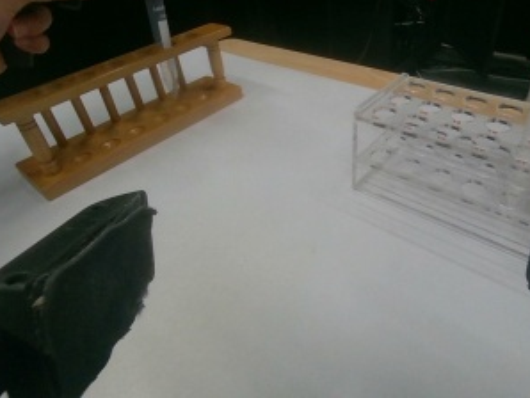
In the real world, how long is the wooden rack located at (61, 166)?
Options: 36.5 cm | 21.8 cm | 13.0 cm
Answer: 21.8 cm
I'm about to grab the wooden rack located at (61, 166). How wide is it?
Options: 8.8 cm | 6.0 cm
Answer: 8.8 cm
Estimate the camera's range to the wooden rack located at (61, 166).
Options: 80.8 cm | 54.0 cm | 36.1 cm | 24.1 cm
Answer: 36.1 cm
